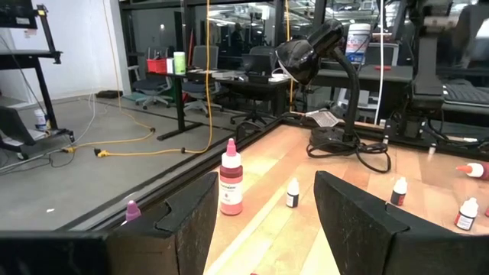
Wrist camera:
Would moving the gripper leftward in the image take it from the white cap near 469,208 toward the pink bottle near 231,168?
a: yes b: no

a

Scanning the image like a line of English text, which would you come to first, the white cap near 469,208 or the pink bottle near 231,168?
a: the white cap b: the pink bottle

b

